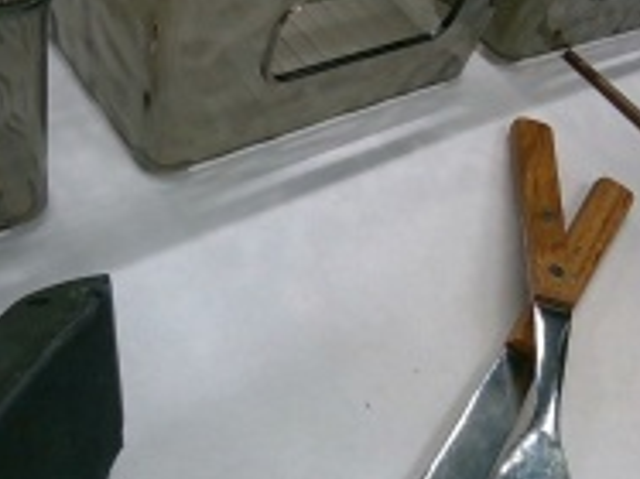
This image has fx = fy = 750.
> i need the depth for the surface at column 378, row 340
8.8 in.
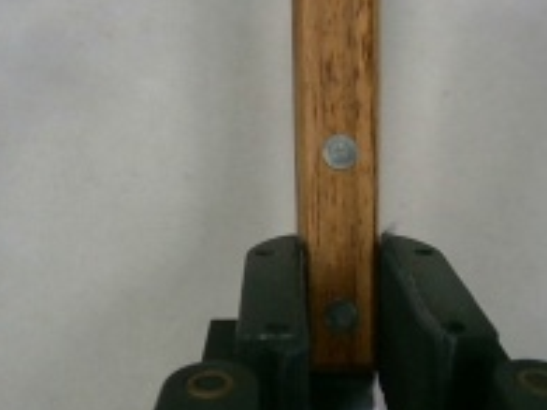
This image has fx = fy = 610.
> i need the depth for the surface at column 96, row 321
5.0 in.
